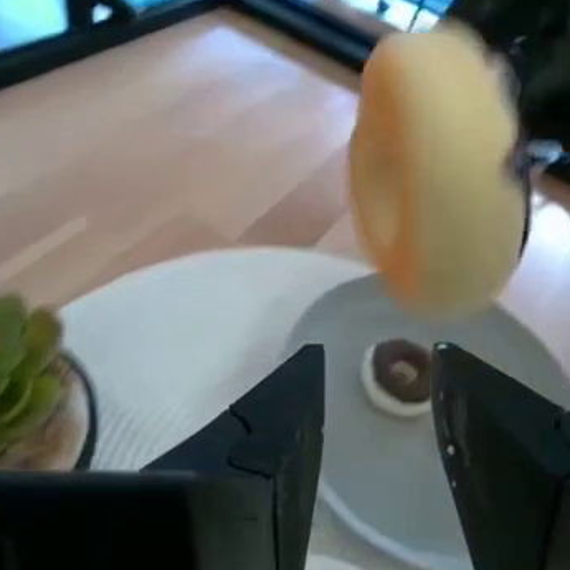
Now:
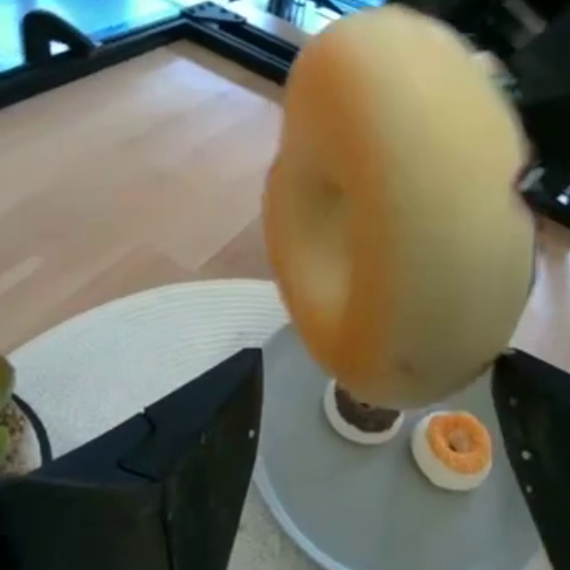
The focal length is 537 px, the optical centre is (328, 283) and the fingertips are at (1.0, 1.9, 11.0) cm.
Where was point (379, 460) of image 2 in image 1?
[417, 434]
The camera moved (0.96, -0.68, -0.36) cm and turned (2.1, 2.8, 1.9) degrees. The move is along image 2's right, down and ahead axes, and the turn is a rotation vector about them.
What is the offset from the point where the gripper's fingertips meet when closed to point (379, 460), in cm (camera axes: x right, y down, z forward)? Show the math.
Same point in image 1: (417, 434)
Lens distortion: small
Corrected for the turn = (417, 434) rotated by (-2.1, -2.8, -1.9) degrees = (396, 452)
Shift in x = 396 − 379 = 17 px
Pixels from centre = 396 − 328 = 68 px
Depth = (focal length × move right − pixels from centre × move ahead) ÷ shift = (537 × 0.96 − 68 × (-0.36)) ÷ 17 = (515.52 − (-24.48)) ÷ 17 = 540 ÷ 17 = 31.8 cm
Right of the camera = (x − centre x) × depth ÷ focal length = (379 − 328) × 31.8 ÷ 537 = 3.0 cm
Down from the camera = (y − centre y) × depth ÷ focal length = (460 − 283) × 31.8 ÷ 537 = 10.5 cm
From the fingertips = (right, down, depth) − fingertips = (3.0, 10.5, 31.8) − (1.0, 1.9, 11.0) = (2.0, 8.6, 20.8) cm
Between the fingers? no
